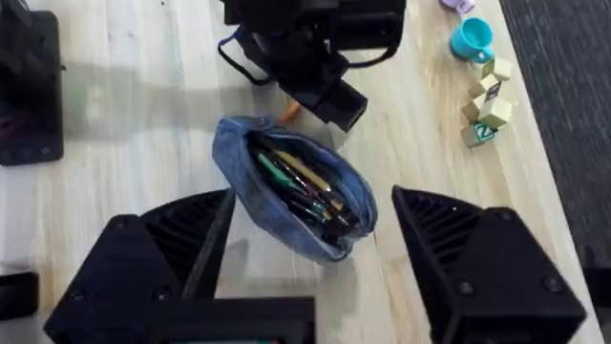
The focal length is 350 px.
Can you estimate how long the bag is? A rough figure will do. Tell me briefly.
Answer:
About 23 cm.
Teleop here, how wide is the small blue cup so I can set the jaws? A rough figure will do. Tell me briefly.
Answer:
Just about 6 cm.
From where this photo was taken, how far away is the bag? A rough figure will do. Tell me briefly.
Answer:
It's 39 cm away.
Teleop here, how wide is the bag so I can set the jaws? A rough figure will do. Tell me briefly.
Answer:
I'd estimate 12 cm.
How far does the small blue cup at column 472, row 36 sit from the bag at column 272, row 216? A rough figure will do. Tell me briefly.
Answer:
44 cm
Tell me how far into the scene the small blue cup sits, measured from the camera. A rough figure will do. Tell me briefly.
Answer:
57 cm.
